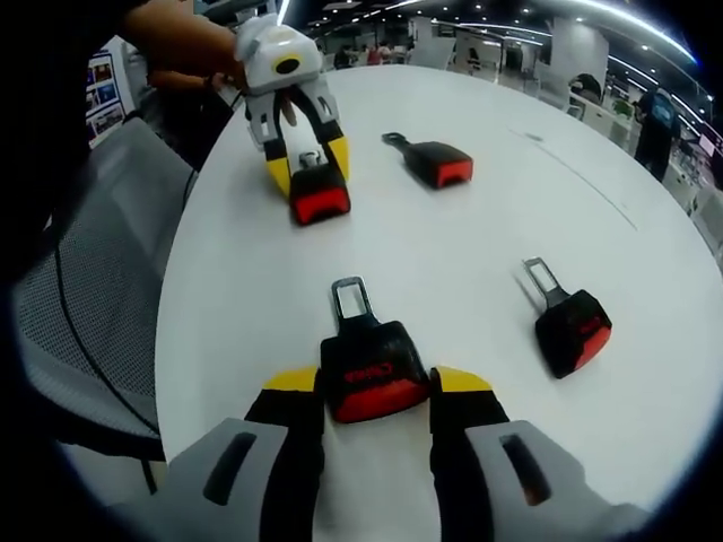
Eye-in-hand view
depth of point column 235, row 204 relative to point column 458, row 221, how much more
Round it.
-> 2 inches.
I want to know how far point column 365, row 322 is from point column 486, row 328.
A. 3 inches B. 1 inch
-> A.
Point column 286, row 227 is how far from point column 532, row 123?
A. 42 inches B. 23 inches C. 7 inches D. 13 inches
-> B.
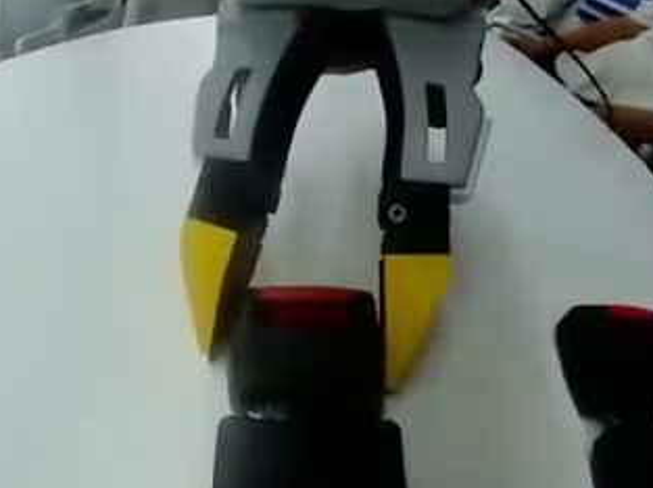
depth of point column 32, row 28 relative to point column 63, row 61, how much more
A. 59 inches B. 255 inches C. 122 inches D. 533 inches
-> A.
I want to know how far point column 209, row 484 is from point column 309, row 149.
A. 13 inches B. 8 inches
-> B.
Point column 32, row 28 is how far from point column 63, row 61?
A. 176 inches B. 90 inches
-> B.
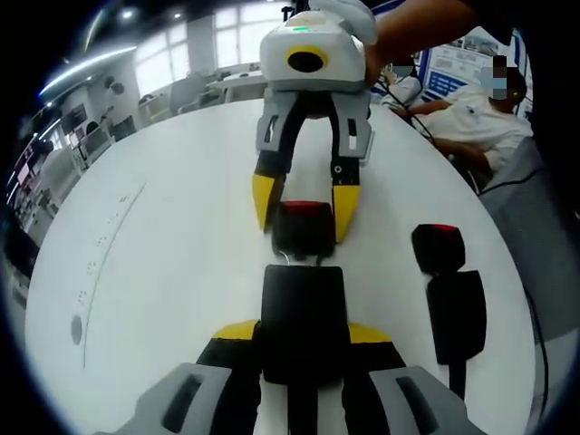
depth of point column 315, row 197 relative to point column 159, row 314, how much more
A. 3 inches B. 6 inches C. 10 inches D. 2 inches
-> A.
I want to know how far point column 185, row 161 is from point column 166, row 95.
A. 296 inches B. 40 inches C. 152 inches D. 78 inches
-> C.
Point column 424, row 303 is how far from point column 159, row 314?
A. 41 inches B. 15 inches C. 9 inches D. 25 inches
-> C.
